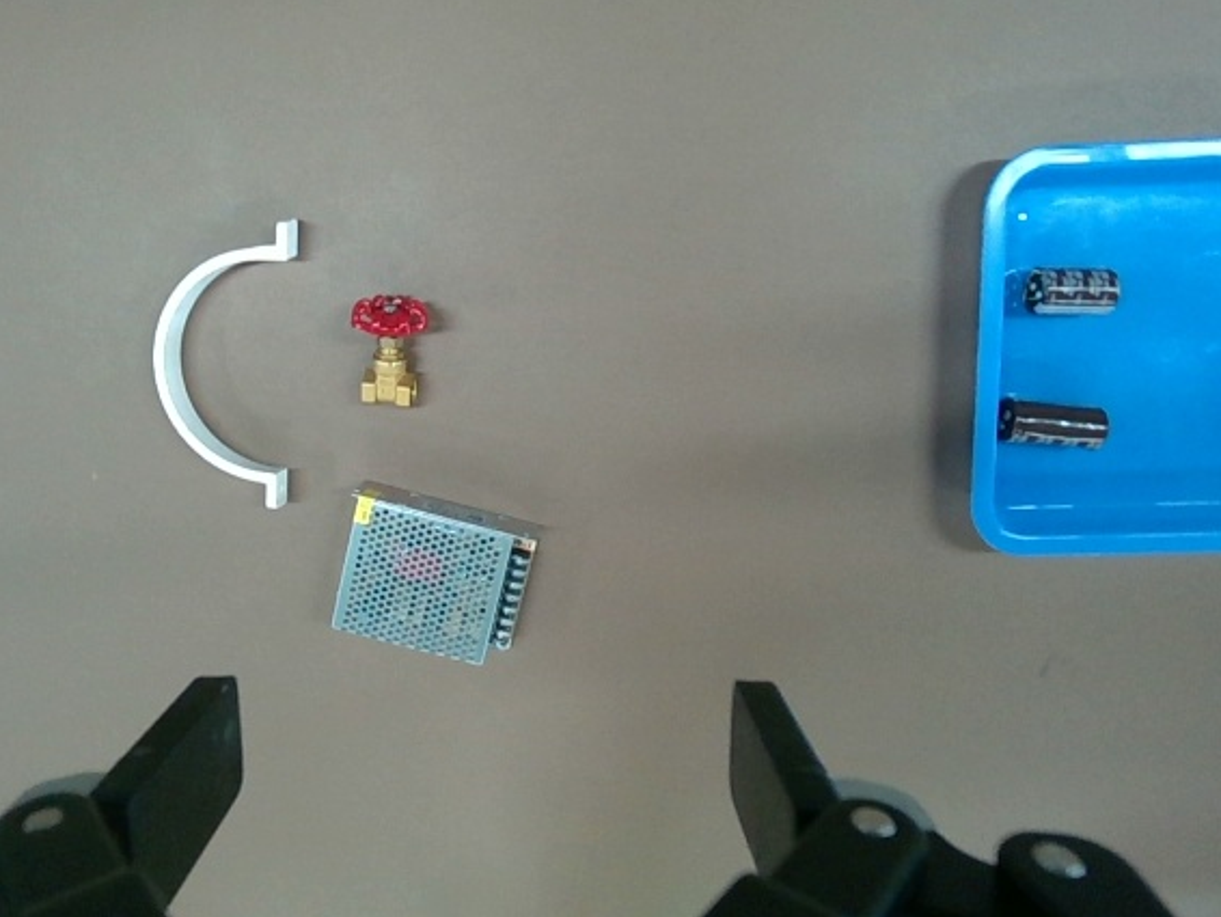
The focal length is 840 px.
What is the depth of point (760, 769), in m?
0.13
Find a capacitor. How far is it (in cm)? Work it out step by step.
Position in the image: (1027, 421)
Opposite edges: (1000, 419), (1108, 428)
Size in pixels = sqrt((1108 - 1000)**2 + (428 - 419)**2) = 108 px
True size ~ 6.7 cm
Distance from the camera = focal length * true size / size in pixels = 840 * 6.7 / 108 = 52.1 cm
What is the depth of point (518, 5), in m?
0.54
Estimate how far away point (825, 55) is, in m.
0.54
